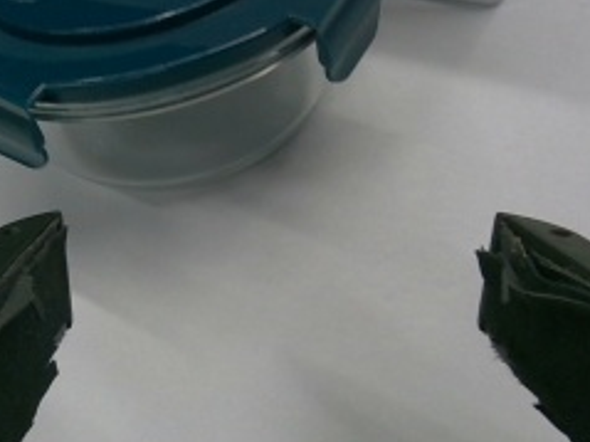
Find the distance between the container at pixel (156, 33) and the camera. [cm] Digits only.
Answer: 13.9
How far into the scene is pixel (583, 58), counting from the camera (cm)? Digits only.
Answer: 21.8
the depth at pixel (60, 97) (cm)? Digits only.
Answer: 13.2
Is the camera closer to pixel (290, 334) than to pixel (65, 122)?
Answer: No
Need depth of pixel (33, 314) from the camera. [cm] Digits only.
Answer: 7.7
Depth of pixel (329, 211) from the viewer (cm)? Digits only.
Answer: 18.5
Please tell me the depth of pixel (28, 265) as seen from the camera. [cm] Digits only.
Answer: 7.7
